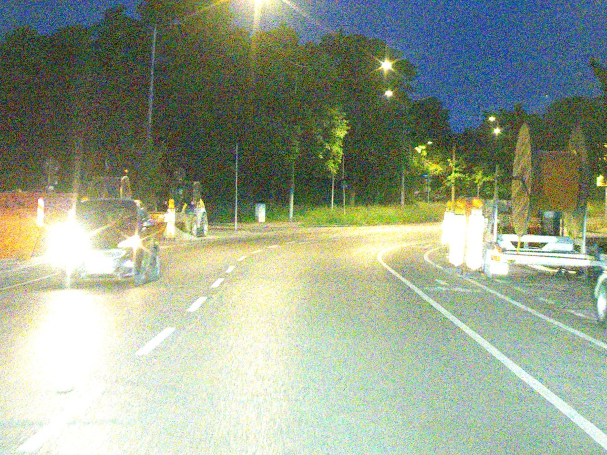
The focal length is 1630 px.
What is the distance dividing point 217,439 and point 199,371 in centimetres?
376

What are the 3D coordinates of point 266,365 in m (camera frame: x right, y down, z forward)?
(-0.33, 1.23, 14.63)

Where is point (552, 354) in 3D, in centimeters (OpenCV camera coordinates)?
(248, 126, 1627)

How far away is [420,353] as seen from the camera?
15879mm

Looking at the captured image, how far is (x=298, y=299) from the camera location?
23.1 meters

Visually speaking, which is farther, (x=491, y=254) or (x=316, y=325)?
(x=491, y=254)

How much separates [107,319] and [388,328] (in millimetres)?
3459

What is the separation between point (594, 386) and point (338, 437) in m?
3.91

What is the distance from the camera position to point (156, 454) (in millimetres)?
9789

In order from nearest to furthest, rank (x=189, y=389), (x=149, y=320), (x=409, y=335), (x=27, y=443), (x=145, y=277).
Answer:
1. (x=27, y=443)
2. (x=189, y=389)
3. (x=409, y=335)
4. (x=149, y=320)
5. (x=145, y=277)

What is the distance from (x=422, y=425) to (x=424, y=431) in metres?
0.34

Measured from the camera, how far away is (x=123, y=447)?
10.1m

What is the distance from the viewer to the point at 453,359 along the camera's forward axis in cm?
1545

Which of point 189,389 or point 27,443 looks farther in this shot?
point 189,389

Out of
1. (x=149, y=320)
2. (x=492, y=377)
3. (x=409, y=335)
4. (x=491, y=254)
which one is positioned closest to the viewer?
(x=492, y=377)

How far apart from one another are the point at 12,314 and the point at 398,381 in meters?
8.34

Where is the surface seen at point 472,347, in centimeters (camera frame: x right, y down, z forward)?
(169, 119, 1636)

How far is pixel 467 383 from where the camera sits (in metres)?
13.6

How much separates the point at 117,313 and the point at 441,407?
9057 millimetres

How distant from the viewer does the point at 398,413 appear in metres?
11.6

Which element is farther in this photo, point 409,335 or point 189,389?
point 409,335

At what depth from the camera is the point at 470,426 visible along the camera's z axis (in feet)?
36.6

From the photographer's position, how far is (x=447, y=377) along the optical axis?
13991 millimetres
